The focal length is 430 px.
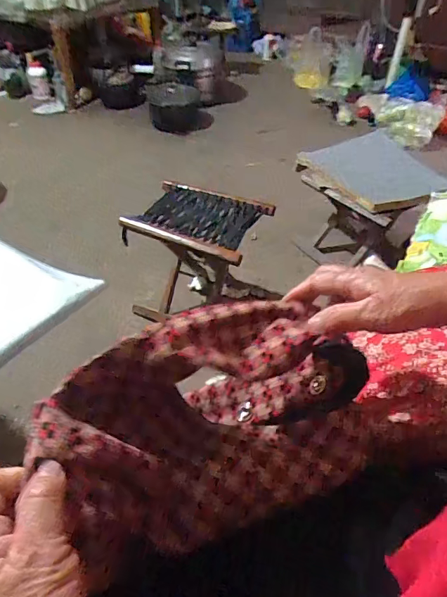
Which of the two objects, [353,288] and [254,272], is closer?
[353,288]

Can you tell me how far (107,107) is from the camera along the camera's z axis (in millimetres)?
2233

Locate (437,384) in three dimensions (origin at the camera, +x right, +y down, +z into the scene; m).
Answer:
(0.225, 0.090, 0.451)

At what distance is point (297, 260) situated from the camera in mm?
1384

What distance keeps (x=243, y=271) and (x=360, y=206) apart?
1.301 ft

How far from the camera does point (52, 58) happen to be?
210.8 cm

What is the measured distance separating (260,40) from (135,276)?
1.98 metres

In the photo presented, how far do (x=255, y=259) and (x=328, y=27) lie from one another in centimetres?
179.0

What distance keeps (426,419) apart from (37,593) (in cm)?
36.6

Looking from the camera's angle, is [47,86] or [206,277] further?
[47,86]

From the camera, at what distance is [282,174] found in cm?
194.9

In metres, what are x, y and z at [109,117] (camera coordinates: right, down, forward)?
(-0.594, -0.943, 2.248)

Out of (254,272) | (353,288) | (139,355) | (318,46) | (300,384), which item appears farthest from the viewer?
(318,46)

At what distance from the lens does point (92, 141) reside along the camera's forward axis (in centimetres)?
217.4

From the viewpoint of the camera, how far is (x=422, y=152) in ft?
7.20

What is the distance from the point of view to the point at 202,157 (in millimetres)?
2149

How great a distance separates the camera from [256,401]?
1.403ft

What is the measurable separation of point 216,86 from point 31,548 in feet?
7.31

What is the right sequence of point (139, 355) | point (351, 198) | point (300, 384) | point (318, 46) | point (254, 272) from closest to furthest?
1. point (139, 355)
2. point (300, 384)
3. point (351, 198)
4. point (254, 272)
5. point (318, 46)

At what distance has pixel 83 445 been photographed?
11.13 inches

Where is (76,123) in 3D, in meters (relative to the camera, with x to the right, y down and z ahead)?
(-0.725, -0.864, 2.126)

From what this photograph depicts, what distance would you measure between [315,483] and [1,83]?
252.9 cm

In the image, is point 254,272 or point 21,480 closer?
point 21,480
